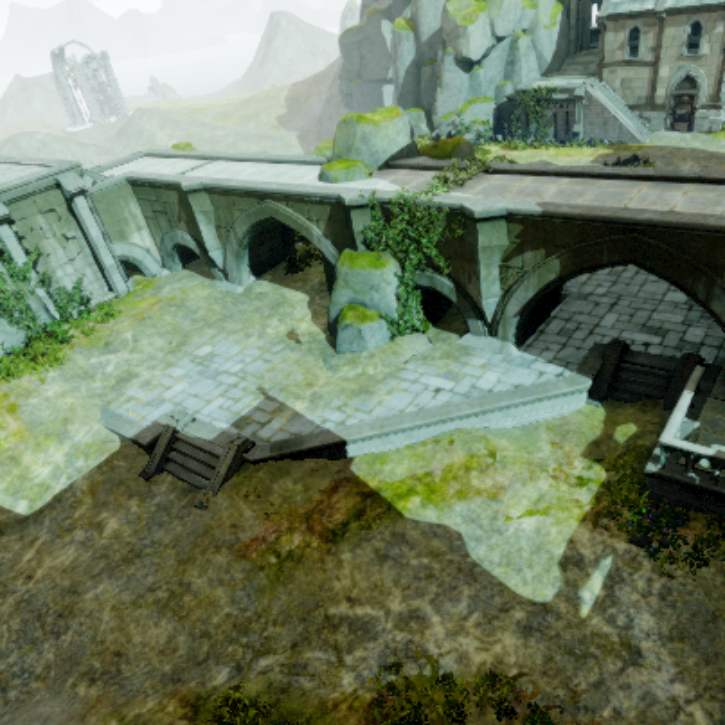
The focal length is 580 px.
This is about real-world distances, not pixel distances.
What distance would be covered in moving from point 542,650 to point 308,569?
6.36m

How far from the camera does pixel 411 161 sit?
23.8m

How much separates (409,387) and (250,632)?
9.09 m

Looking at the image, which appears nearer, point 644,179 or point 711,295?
point 711,295

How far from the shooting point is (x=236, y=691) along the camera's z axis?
11.4 metres

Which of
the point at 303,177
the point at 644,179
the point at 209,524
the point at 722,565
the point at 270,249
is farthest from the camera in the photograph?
the point at 270,249

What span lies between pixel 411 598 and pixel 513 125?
44.9m

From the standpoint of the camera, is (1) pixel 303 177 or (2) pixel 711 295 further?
(1) pixel 303 177

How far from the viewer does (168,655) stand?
14.1 m

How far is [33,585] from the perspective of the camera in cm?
1628

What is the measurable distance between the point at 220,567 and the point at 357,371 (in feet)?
27.0

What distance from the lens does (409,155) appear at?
80.1 ft

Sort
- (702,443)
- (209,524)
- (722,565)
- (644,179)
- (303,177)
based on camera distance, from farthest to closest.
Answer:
1. (303,177)
2. (644,179)
3. (209,524)
4. (702,443)
5. (722,565)

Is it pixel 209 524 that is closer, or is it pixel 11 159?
pixel 209 524

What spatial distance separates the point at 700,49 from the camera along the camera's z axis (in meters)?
39.3

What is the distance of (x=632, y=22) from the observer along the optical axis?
4115 cm

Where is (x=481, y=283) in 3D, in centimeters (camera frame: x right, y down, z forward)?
(401, -253, 1925)

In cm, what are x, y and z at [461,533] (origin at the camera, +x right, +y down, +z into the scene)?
(276, 475, 1527)

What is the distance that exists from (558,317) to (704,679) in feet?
44.3

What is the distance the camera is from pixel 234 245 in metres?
27.3

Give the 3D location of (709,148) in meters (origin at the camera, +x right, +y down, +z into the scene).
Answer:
(23.21, -14.04, 38.40)

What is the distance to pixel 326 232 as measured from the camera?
23348mm

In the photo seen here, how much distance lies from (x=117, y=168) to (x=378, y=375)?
832 inches
